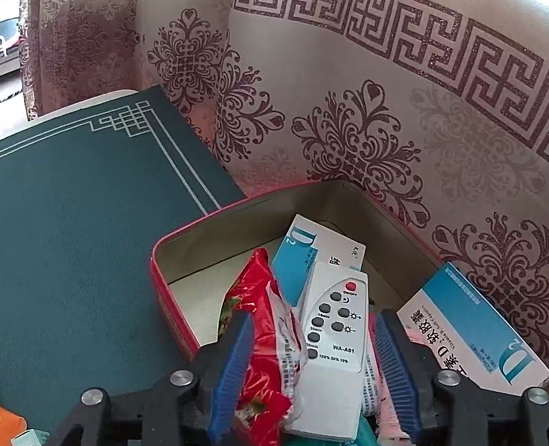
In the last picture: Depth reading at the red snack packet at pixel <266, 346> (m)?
About 0.116 meters

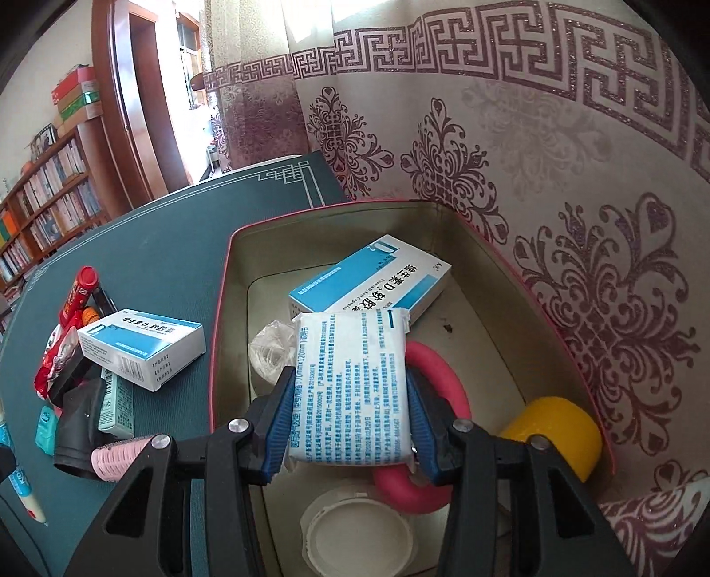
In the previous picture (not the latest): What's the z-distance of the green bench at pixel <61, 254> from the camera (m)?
About 0.215 meters

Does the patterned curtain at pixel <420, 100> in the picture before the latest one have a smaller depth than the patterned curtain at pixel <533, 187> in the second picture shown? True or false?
False

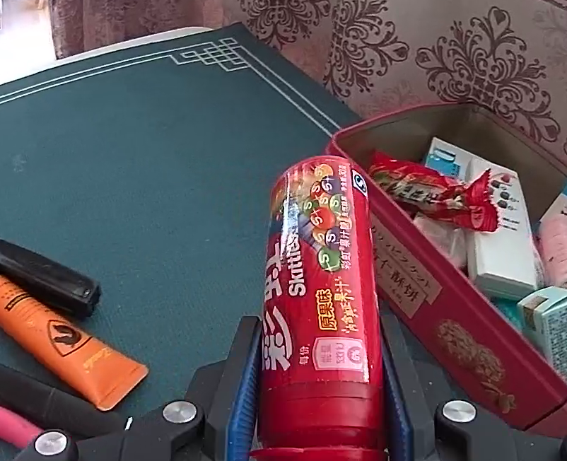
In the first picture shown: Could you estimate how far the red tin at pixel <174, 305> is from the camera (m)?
About 0.150 meters

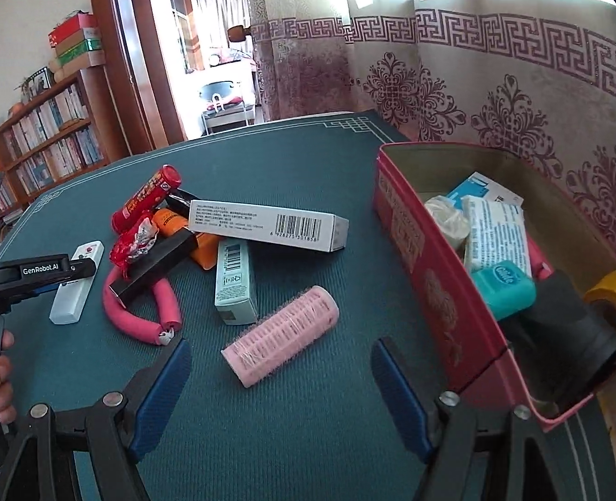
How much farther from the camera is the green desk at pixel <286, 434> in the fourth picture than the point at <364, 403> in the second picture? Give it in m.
0.024 meters

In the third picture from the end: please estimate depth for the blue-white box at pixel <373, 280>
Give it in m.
About 0.192 meters

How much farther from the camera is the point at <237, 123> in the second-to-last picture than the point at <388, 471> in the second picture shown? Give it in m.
0.256 meters

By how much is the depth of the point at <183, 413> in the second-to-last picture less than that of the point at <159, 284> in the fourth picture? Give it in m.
0.119 meters

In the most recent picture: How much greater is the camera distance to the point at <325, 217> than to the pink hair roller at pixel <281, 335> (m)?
About 0.027 meters

